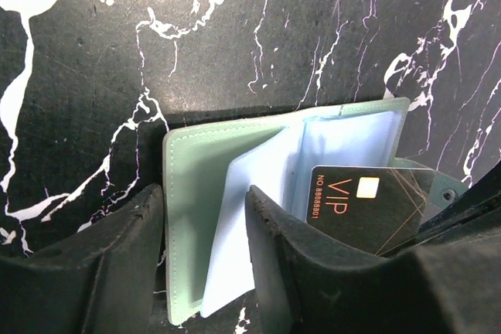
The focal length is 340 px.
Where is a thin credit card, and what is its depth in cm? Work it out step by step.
Location: (366, 200)
Edges: (308, 209), (422, 212)
Size in the image = sqrt((422 - 308)^2 + (212 - 209)^2) = 114 px
Physical size ≈ 5.3 cm
Depth = focal length * physical size / size in the image = 340 * 5.3 / 114 = 15.8 cm
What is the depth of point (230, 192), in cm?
15.7
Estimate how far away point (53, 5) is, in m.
0.10
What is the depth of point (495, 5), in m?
0.21
